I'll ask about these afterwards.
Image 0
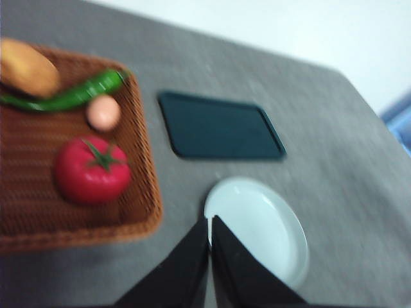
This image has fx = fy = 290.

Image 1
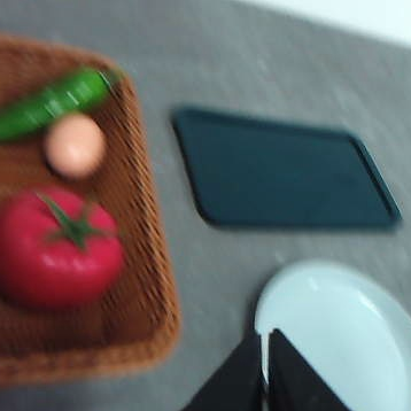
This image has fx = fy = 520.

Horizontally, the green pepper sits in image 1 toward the left.
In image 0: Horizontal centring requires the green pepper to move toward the right.
